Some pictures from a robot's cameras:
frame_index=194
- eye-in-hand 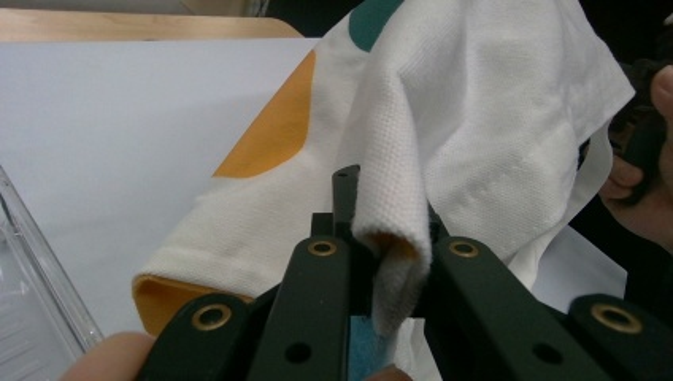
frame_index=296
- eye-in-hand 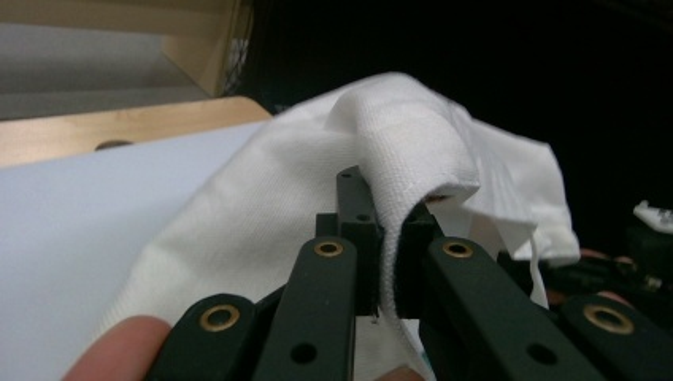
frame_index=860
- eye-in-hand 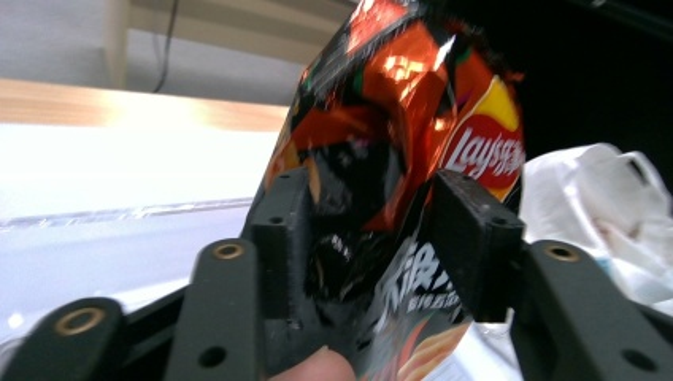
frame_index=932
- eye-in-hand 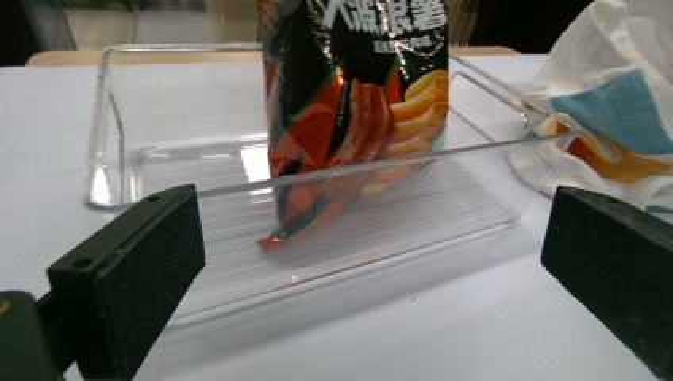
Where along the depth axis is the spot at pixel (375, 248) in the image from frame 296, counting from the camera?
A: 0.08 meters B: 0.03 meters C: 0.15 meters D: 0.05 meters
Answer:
A: 0.08 meters
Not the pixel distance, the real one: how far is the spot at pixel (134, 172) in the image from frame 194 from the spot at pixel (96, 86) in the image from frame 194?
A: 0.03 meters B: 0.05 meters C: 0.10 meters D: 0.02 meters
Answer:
C: 0.10 meters
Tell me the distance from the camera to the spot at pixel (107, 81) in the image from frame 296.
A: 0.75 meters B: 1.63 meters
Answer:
B: 1.63 meters
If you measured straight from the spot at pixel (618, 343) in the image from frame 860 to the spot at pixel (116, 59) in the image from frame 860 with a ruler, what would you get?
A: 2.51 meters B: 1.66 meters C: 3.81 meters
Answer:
B: 1.66 meters
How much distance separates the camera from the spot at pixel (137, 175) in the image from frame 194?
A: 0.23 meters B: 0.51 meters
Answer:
A: 0.23 meters
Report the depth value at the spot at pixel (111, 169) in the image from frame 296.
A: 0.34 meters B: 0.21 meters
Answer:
A: 0.34 meters
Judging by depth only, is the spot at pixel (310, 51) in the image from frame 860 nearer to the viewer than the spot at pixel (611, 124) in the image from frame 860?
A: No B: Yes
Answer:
A: No
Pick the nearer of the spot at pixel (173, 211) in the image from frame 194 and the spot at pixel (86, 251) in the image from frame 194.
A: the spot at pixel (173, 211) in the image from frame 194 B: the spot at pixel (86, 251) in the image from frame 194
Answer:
B: the spot at pixel (86, 251) in the image from frame 194
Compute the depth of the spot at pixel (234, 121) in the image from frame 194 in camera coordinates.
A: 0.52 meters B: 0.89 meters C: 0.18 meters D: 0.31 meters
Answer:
D: 0.31 meters
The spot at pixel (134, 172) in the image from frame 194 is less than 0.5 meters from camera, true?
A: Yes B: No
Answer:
A: Yes
